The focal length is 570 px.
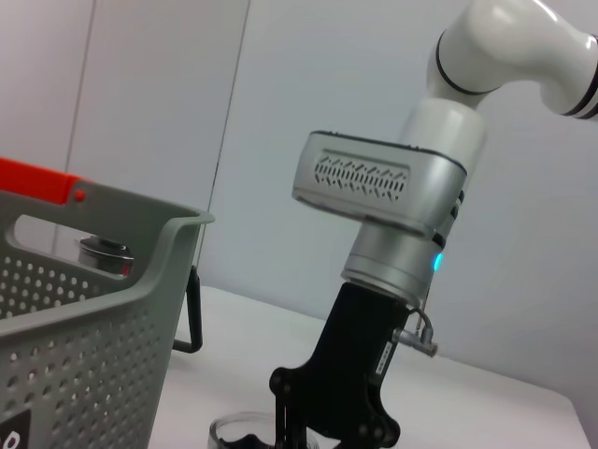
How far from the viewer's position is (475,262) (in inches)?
31.78

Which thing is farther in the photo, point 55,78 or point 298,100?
point 298,100

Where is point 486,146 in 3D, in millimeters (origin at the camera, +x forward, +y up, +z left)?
(799, 114, -269)

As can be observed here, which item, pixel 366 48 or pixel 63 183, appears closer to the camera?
pixel 63 183

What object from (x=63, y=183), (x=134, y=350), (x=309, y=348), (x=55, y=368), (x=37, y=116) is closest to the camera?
(x=55, y=368)

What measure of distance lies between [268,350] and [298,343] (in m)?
0.061

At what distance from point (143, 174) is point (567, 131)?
1.849ft

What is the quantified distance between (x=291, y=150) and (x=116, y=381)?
618mm

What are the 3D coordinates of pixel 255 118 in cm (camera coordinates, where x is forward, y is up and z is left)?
(89.3, 17.2, 5.9)

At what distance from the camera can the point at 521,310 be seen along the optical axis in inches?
31.15

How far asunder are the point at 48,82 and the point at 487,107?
22.14 inches

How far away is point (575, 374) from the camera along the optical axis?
0.773 m

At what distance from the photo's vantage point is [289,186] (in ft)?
2.897

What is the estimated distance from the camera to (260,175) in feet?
2.940

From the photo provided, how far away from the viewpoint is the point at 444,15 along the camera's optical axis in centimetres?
81.1

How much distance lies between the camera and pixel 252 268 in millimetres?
908

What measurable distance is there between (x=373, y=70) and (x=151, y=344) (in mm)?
624

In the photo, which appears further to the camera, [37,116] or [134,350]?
[37,116]

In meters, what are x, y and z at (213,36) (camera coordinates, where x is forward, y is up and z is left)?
(0.828, 0.277, 0.115)

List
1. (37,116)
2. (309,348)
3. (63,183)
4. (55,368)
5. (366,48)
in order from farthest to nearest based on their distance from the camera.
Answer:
1. (366,48)
2. (309,348)
3. (37,116)
4. (63,183)
5. (55,368)

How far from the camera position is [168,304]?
0.336 meters

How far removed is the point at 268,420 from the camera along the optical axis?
510 mm

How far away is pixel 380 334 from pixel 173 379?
0.259 m
